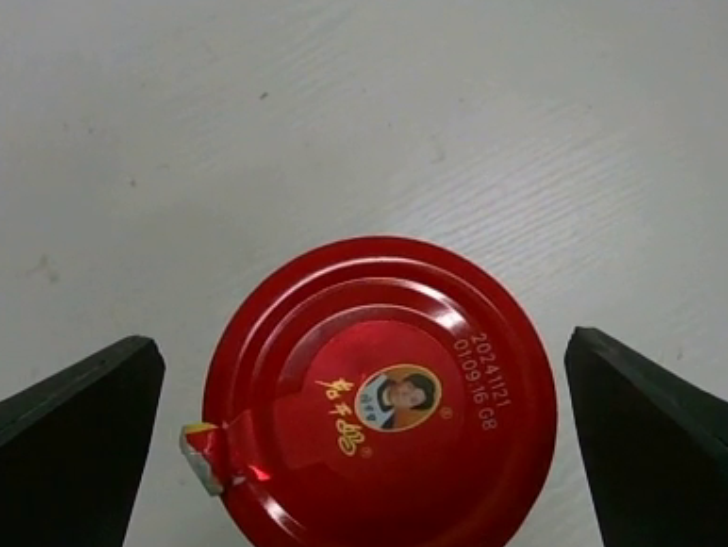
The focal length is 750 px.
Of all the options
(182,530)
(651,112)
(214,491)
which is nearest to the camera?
(214,491)

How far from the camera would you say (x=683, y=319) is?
27.0cm

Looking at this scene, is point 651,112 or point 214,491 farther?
point 651,112

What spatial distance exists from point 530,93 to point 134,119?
0.157 meters

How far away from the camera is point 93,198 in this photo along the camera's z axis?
28.9 cm

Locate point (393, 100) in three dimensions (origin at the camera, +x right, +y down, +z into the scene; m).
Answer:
(0.012, -0.068, 0.291)

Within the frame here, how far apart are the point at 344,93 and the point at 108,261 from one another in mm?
112

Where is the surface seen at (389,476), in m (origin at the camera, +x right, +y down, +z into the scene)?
(0.005, 0.036, 0.134)

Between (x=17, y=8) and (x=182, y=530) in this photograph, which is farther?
(x=17, y=8)

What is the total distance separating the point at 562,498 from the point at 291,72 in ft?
0.626

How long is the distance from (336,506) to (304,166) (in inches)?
6.93

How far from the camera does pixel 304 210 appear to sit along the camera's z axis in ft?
0.932

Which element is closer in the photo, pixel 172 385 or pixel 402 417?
pixel 402 417

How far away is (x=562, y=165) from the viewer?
0.284m

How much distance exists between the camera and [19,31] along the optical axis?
0.303 metres

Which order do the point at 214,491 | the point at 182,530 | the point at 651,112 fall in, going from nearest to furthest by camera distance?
1. the point at 214,491
2. the point at 182,530
3. the point at 651,112

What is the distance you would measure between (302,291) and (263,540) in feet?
0.148

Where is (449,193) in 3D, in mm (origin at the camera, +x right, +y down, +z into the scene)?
(33, -31, 283)

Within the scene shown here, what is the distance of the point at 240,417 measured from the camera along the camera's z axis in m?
0.135

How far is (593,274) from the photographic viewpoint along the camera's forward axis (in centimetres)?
27.5

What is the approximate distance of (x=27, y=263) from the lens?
0.285 meters

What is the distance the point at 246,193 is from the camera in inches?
11.28

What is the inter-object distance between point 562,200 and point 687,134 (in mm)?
57
